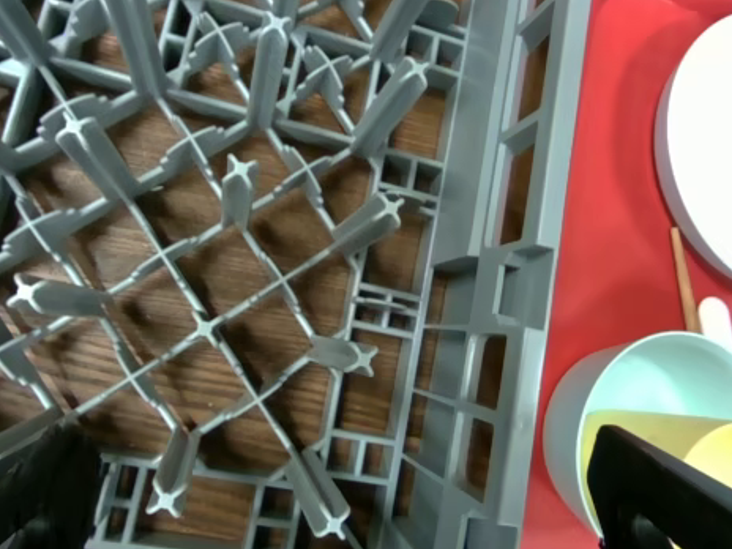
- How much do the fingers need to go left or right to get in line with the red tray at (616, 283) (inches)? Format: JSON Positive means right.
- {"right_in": 6.3}
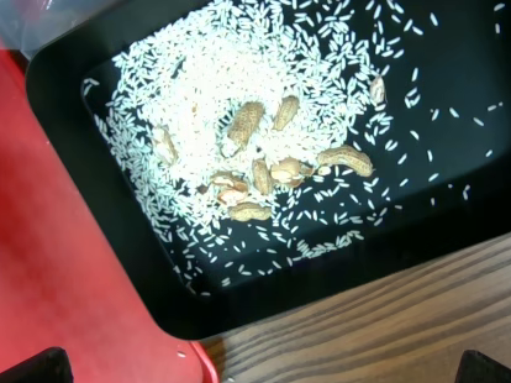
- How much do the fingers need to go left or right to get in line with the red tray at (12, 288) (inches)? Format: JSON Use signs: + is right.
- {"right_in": -7.4}
